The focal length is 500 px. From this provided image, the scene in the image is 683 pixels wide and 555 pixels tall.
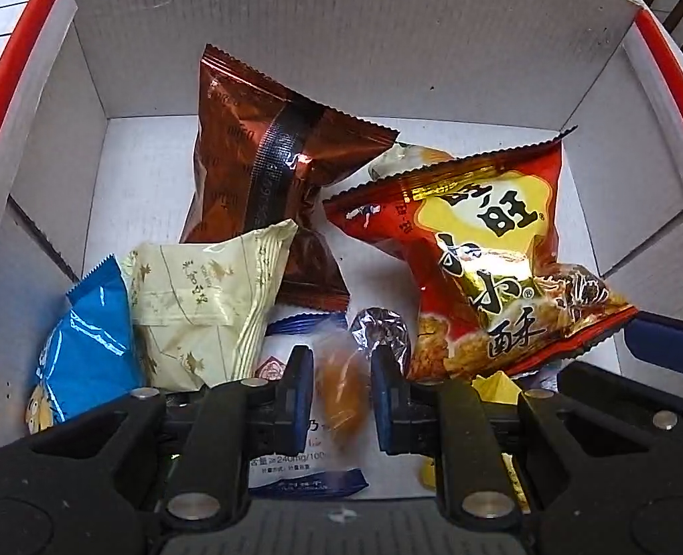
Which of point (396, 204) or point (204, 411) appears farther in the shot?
point (396, 204)

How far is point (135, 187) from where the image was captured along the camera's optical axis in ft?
0.785

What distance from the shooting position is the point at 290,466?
0.595 ft

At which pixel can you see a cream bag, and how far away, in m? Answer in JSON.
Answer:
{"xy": [200, 307], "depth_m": 0.160}

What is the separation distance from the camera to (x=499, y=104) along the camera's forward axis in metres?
0.264

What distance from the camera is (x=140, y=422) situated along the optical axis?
8.3 cm

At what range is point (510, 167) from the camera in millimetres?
180

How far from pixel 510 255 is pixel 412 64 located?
0.127m

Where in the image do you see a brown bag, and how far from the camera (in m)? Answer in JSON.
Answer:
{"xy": [268, 153], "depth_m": 0.183}

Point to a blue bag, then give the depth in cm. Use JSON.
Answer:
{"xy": [86, 353], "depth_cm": 15.1}

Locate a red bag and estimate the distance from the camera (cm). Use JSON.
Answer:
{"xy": [486, 253], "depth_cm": 16.2}

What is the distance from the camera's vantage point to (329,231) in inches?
9.54

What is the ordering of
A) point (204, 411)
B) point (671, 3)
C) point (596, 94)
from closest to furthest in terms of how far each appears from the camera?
point (204, 411), point (596, 94), point (671, 3)

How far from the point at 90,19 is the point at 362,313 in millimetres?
180

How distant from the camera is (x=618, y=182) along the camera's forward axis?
23.1 cm

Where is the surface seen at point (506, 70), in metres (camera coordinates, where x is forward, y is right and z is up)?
(0.240, 0.088, 0.108)

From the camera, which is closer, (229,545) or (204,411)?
(229,545)

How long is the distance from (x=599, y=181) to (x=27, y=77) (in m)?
0.278

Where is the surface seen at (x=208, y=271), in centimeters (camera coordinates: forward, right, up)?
(16.2, -4.4, 0.2)

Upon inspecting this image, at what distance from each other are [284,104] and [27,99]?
3.97 inches

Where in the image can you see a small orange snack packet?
[339, 389]

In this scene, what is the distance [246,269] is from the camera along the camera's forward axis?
16.7 centimetres
